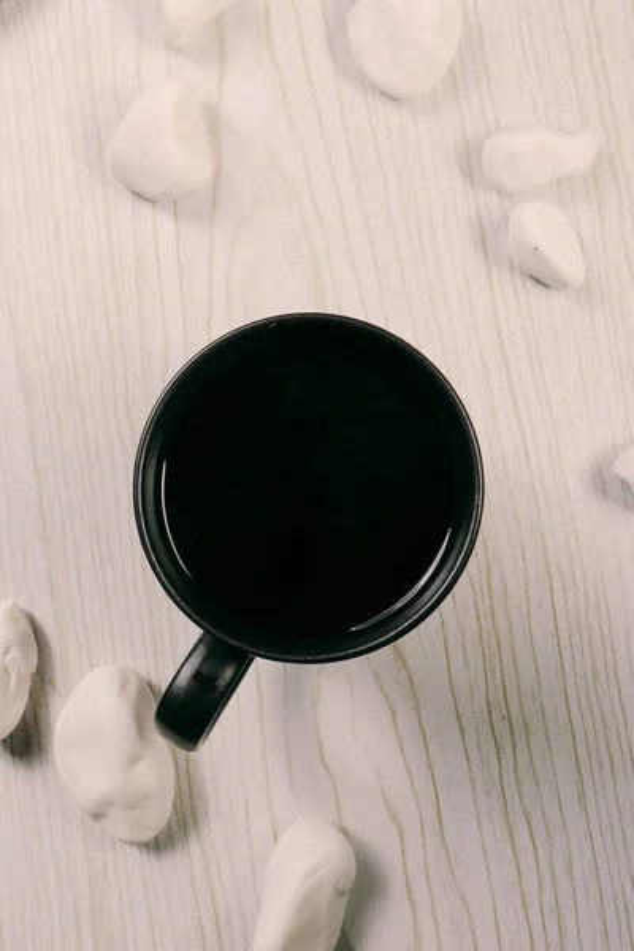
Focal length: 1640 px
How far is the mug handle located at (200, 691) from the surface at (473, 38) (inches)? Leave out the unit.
8.1
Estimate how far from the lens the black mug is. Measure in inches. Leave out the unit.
16.6
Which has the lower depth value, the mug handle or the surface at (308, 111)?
mug handle
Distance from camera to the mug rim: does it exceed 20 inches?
no
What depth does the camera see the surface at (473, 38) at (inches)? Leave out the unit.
18.4
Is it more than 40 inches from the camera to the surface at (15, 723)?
no
